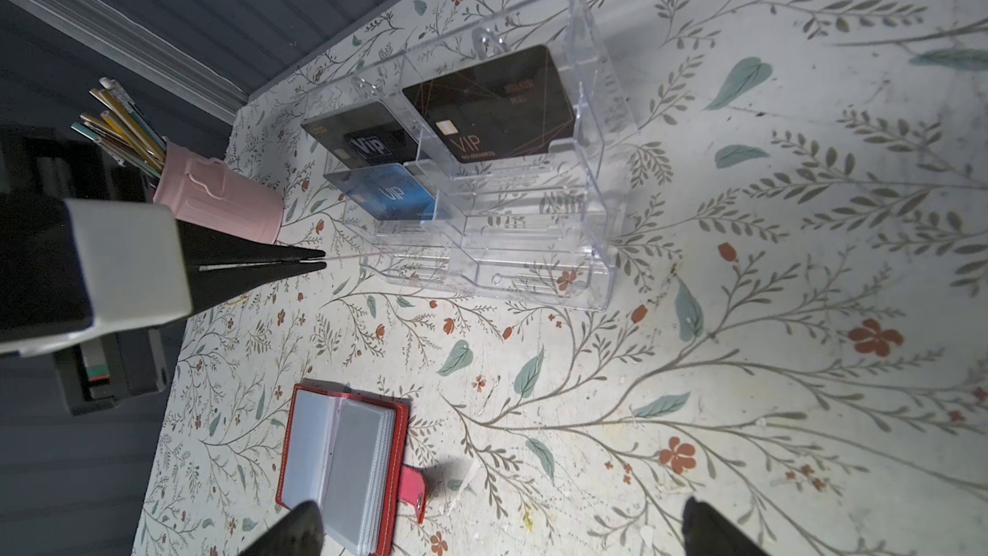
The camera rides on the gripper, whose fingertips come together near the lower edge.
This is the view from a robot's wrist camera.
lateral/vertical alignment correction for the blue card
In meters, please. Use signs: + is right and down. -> [-0.088, -0.049]
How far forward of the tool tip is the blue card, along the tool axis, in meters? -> 0.193
